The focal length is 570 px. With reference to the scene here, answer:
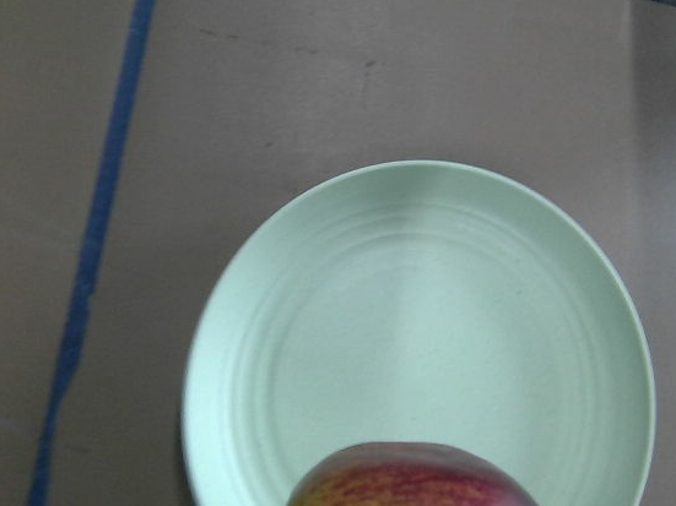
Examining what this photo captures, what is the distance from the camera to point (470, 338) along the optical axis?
0.297 meters

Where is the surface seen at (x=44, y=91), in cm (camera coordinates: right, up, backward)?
(-14.9, 8.2, -29.6)

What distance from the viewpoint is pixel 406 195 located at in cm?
29.4

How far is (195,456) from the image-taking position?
246 mm

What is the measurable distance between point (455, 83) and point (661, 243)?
0.156m

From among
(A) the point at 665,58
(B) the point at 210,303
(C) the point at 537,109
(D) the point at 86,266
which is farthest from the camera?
(A) the point at 665,58

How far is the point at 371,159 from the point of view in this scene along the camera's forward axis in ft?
1.034

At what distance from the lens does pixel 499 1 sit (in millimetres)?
348

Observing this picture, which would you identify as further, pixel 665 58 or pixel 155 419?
pixel 665 58

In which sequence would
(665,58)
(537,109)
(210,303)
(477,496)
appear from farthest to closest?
(665,58), (537,109), (210,303), (477,496)

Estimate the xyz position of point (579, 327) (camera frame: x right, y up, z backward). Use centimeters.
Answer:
(13.0, -4.0, -29.9)

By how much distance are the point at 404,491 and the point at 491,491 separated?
0.021 m

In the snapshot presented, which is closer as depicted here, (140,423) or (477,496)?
(477,496)

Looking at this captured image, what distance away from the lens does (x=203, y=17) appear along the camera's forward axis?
31.6 cm

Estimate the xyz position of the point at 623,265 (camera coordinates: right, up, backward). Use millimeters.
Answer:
(167, -7, -326)

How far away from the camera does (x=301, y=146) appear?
12.23 inches

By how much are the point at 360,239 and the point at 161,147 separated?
11.4 cm

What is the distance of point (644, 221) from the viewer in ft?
1.095

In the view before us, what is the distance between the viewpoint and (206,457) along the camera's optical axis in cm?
24.9

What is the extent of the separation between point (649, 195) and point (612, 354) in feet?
0.357

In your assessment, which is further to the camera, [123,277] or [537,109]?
[537,109]

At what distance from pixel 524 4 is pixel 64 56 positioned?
0.267 meters

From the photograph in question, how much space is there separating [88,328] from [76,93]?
12.1 centimetres
